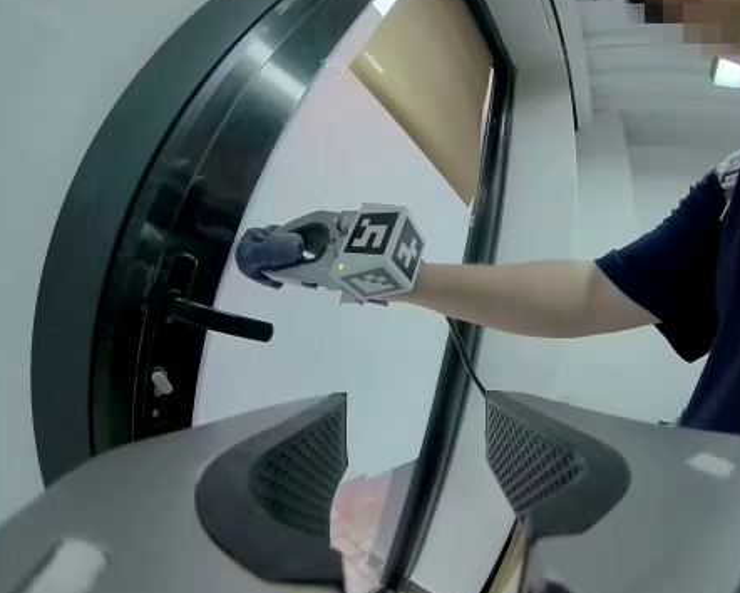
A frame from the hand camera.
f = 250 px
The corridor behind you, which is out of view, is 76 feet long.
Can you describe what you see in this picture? A person in a dark short-sleeved top reaches an arm, with a device covered in black-and-white markers at the wrist, toward a dark-framed door with a black lever handle, while two gripper jaws show in the foreground.
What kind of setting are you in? I'm indoors, in front of a dark-framed door in a room with pale walls.
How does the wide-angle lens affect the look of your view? Straight edges look curved.
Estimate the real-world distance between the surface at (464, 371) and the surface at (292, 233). Approx. 30.2 inches
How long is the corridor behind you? The corridor behind me is 76 feet long.
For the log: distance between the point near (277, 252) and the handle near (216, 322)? Approx. 4.0 inches
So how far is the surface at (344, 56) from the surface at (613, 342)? Approx. 62.0 inches
